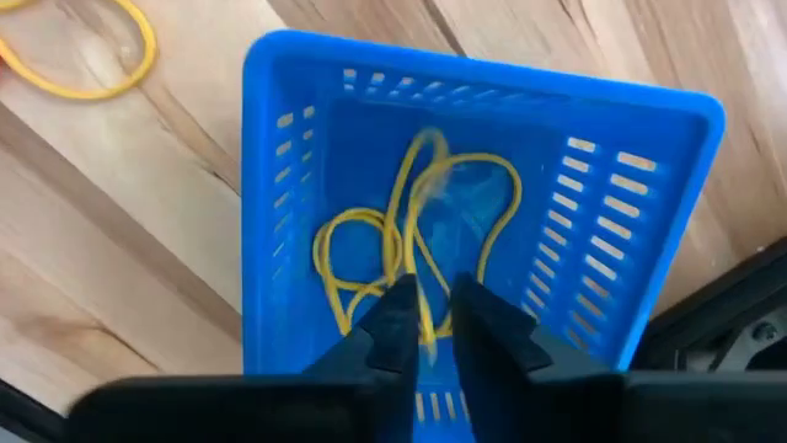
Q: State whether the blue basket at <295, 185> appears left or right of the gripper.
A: Left, no doubt.
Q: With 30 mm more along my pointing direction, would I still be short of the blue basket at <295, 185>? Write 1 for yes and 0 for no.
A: 0
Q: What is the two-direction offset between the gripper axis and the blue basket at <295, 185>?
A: Go 42 mm to the left and 25 mm up.
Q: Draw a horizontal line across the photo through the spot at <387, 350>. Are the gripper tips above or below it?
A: The gripper tips appear above the spot at <387, 350> in the photo.
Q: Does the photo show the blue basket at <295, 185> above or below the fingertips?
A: The blue basket at <295, 185> appears above the fingertips in the photo.
